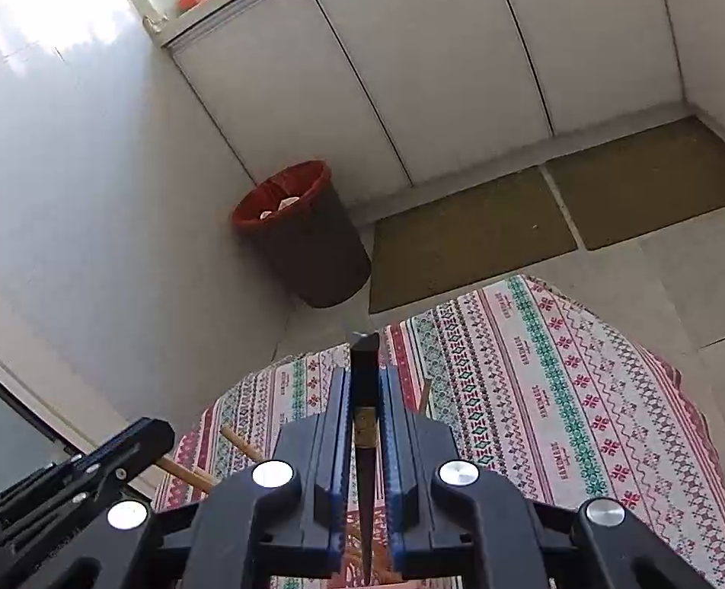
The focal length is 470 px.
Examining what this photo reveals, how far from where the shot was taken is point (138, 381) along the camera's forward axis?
28.47 inches

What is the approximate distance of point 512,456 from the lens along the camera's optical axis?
16.59 inches

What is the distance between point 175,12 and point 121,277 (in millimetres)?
773

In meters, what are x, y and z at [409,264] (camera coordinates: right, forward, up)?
(0.116, 1.164, 0.074)

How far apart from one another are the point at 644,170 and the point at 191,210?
1.08 m

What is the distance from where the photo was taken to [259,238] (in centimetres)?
105.6

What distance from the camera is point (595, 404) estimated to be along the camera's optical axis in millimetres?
415

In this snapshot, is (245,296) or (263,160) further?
(263,160)

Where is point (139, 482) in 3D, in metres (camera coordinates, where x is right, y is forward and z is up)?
(-0.296, 0.542, -0.254)

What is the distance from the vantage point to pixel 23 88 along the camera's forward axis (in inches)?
23.17

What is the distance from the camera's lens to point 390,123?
1.13 metres

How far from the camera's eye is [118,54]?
2.745 feet

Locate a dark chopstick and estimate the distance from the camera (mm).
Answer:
[364,375], 117 mm

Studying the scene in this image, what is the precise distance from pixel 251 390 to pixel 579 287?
0.64 metres

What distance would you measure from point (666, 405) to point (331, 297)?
89.2cm

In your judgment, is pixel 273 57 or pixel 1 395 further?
pixel 273 57

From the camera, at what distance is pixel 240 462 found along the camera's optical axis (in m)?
0.58

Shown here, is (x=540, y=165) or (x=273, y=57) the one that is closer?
(x=273, y=57)
